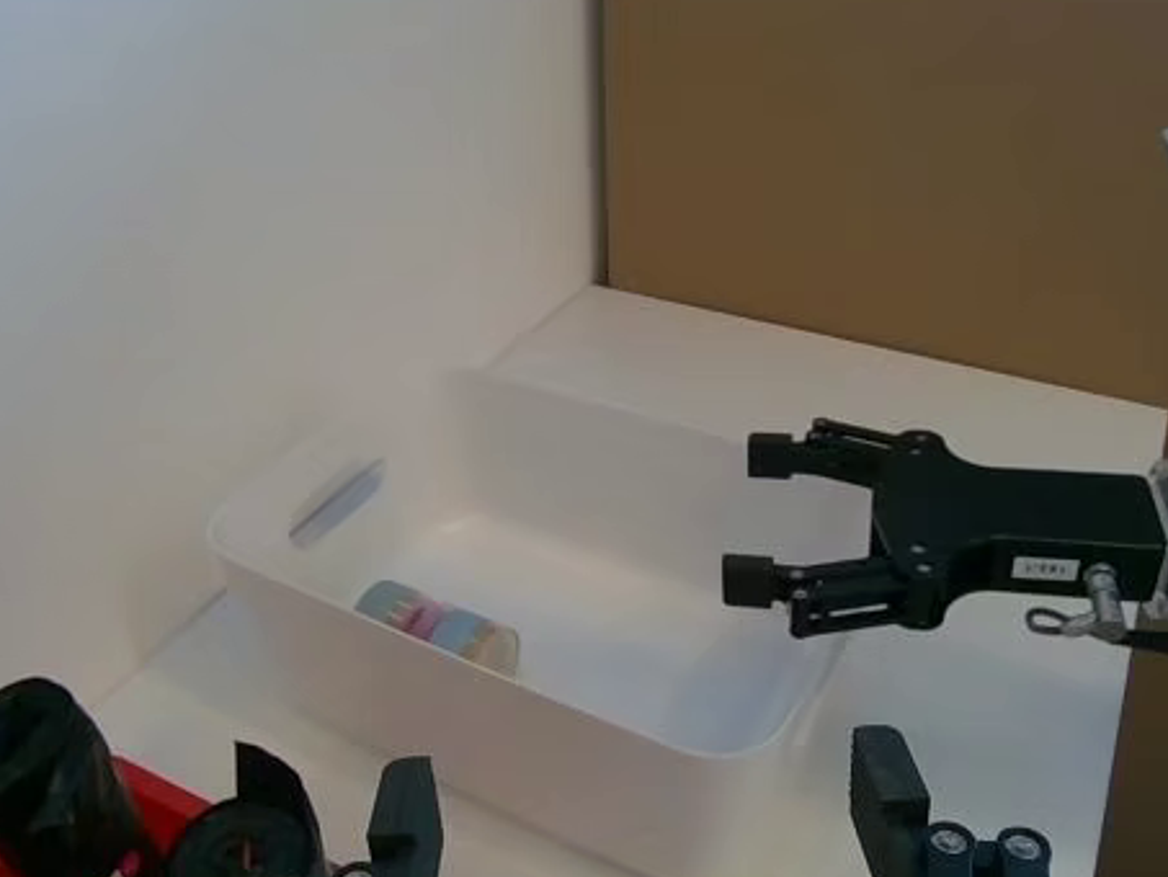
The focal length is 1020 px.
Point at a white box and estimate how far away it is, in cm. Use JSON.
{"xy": [555, 514], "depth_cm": 63.3}
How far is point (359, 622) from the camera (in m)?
0.446
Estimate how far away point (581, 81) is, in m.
0.843
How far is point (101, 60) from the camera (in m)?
0.462
